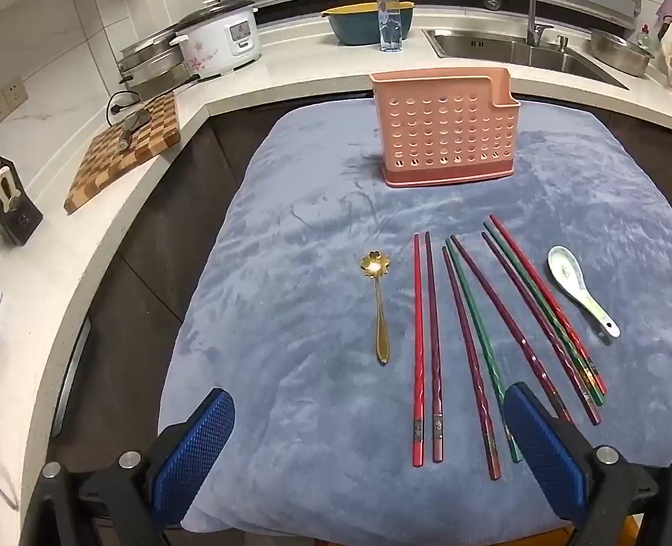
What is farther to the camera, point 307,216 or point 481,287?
point 307,216

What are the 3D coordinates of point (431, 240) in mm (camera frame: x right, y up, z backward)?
(106, 38, -357)

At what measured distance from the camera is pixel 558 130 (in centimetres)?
46.7

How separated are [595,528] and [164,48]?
122.1 centimetres

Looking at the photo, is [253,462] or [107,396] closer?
[253,462]

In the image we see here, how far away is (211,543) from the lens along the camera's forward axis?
1.839ft

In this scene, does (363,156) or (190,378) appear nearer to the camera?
(190,378)

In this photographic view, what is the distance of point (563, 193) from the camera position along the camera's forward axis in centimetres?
36.3

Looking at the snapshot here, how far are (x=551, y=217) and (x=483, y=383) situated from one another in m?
0.237

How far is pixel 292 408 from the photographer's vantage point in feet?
0.890

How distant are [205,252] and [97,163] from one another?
0.353 m

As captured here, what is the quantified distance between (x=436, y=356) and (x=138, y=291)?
1.683ft

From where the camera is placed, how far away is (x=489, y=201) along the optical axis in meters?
0.376

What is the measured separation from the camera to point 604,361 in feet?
0.749

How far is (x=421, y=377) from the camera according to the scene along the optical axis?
26.5 centimetres

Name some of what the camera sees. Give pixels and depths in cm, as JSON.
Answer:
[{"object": "purple chopstick", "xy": [505, 313], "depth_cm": 28.2}, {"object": "green chopstick", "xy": [480, 329], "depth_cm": 27.8}]

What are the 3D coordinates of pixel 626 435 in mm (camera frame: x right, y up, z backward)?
(256, -143, -180)

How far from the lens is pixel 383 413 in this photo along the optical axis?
0.833 ft
